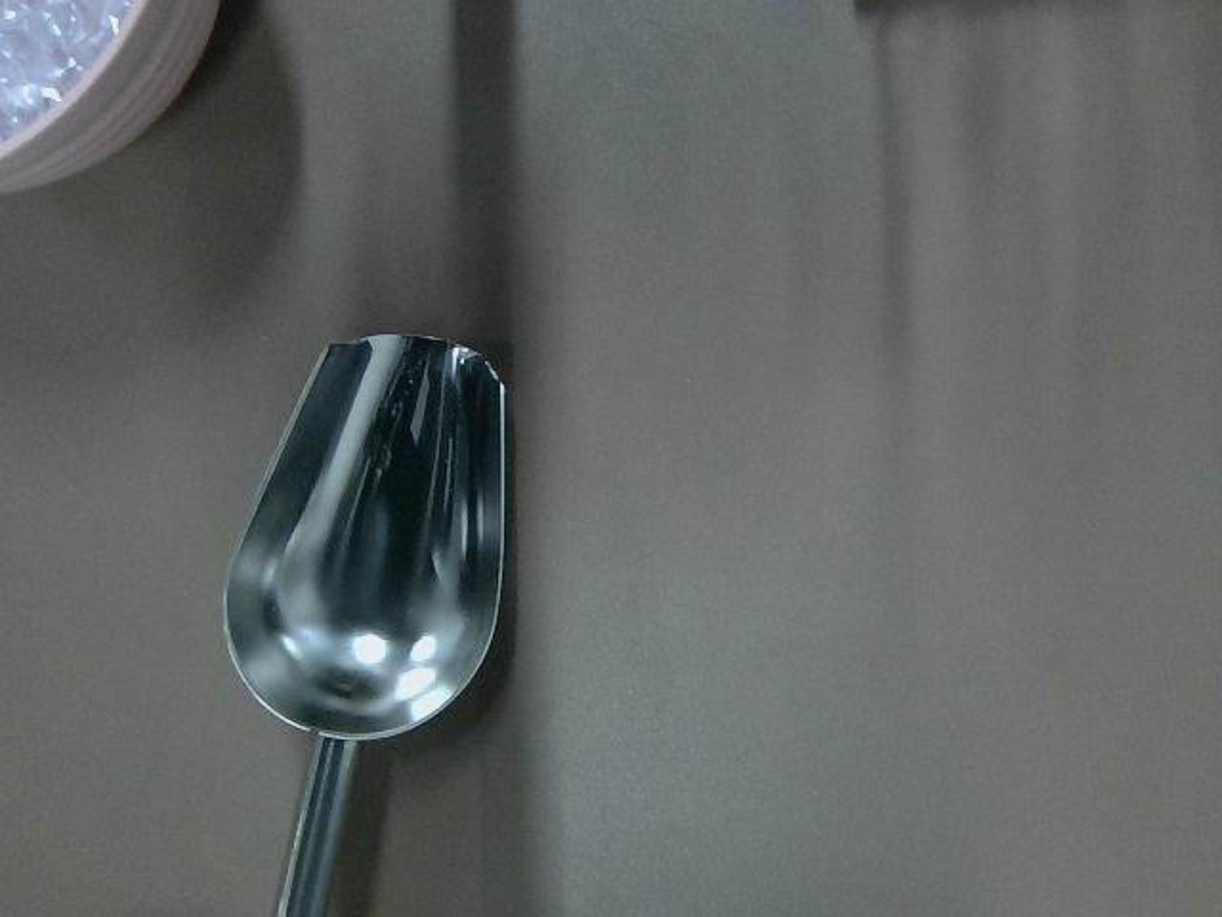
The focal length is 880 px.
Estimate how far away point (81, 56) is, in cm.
30.4
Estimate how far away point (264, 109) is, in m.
0.342
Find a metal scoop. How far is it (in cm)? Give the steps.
Position in the image: (363, 593)
Endpoints: (226, 619), (491, 634)
Span in pixels = √((491 - 226)² + (634 - 619)²) = 265 px
True span ≈ 9.3 cm
Depth = focal length · true span / span in pixels = 880 · 9.3 / 265 = 30.9 cm
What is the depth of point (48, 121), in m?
0.263
